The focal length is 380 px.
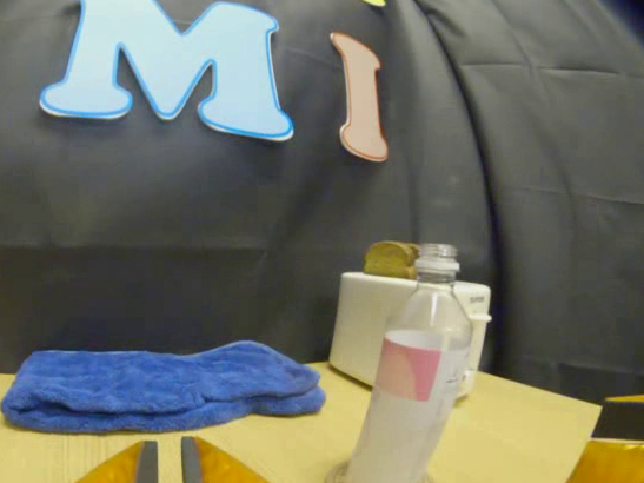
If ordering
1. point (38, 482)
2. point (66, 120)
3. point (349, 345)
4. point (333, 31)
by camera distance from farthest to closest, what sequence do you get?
point (333, 31) → point (349, 345) → point (66, 120) → point (38, 482)

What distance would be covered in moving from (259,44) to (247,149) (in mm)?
240

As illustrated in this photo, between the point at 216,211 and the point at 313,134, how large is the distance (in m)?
0.24

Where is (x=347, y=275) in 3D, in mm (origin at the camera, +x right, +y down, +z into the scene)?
(41, 57, 587)

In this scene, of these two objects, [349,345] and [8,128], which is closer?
[8,128]

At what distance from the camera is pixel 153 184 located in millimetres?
455

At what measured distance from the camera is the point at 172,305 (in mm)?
467

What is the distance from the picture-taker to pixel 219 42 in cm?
53.3

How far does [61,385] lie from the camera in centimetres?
27.2

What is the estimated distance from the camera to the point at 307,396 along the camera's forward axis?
0.40 meters

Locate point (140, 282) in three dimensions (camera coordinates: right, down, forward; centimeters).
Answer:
(-23.2, 5.9, 44.0)

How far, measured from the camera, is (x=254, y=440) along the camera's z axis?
0.31 meters

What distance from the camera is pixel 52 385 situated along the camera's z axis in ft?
0.85

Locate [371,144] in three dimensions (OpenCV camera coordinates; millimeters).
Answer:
(109, -210, 719)

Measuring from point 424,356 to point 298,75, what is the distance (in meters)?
0.58

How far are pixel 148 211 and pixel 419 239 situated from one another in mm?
557

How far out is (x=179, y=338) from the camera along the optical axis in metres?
0.47

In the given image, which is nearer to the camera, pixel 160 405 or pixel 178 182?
pixel 160 405

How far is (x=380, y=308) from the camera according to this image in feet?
1.69

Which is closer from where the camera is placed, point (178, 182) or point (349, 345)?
point (178, 182)

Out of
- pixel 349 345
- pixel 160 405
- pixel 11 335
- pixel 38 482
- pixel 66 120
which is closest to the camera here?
pixel 38 482

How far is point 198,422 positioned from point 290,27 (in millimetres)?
745
